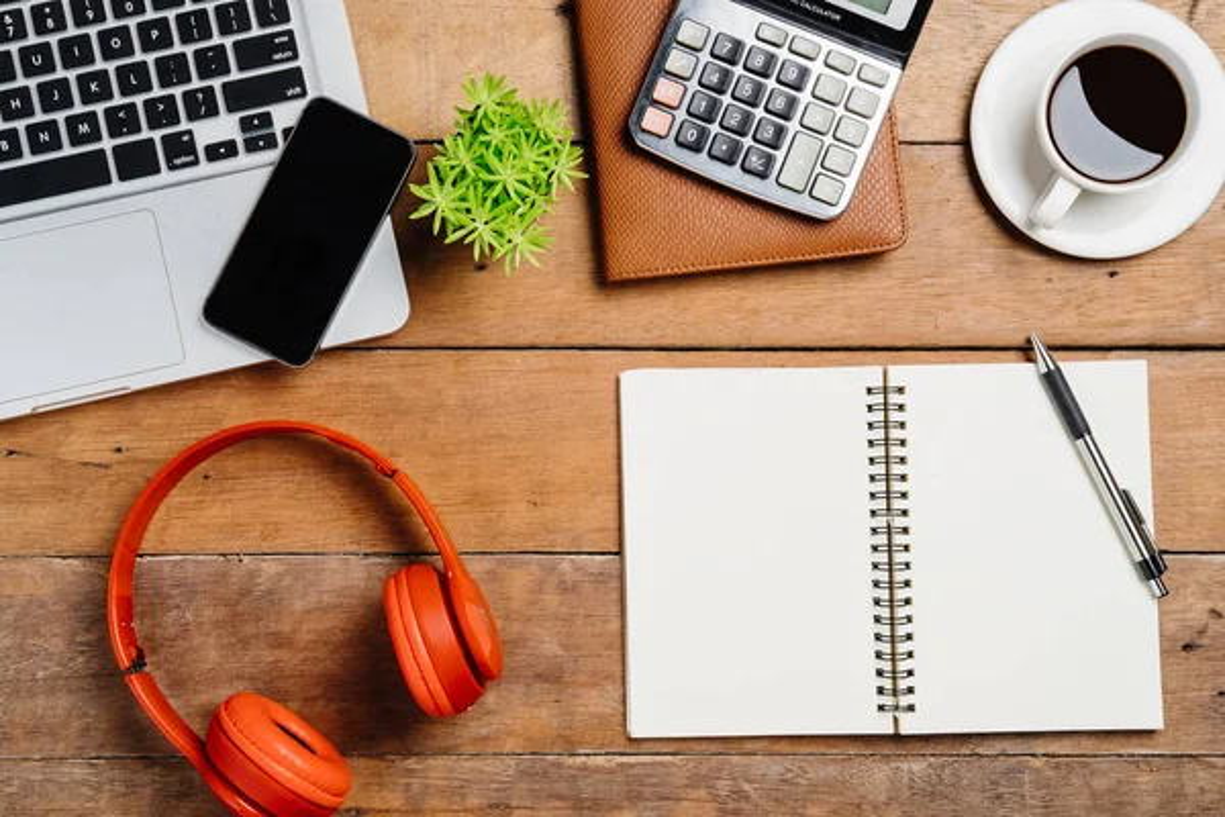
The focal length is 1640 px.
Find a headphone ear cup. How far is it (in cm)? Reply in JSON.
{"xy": [429, 642], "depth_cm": 77.3}
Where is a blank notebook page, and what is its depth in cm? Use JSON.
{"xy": [1025, 554], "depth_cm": 84.0}
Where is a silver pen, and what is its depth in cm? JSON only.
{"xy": [1103, 474], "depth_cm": 83.2}
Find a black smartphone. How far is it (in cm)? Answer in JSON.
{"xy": [309, 231], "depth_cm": 80.6}
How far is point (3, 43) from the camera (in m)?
0.793
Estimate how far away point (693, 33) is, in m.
0.805
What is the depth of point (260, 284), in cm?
80.7
